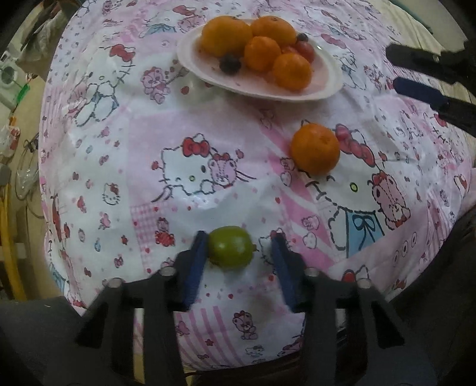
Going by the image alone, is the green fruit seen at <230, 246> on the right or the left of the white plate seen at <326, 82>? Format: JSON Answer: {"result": "left"}
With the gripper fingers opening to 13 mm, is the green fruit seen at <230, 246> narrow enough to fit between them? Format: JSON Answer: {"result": false}
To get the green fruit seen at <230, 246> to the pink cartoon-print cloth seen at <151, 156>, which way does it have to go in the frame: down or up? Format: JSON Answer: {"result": "up"}
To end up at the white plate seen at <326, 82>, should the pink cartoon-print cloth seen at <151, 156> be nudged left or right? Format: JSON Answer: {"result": "right"}
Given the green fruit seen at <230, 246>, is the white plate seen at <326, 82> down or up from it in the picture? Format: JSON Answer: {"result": "up"}
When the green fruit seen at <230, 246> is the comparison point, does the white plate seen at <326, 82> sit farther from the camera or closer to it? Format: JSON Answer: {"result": "farther"}
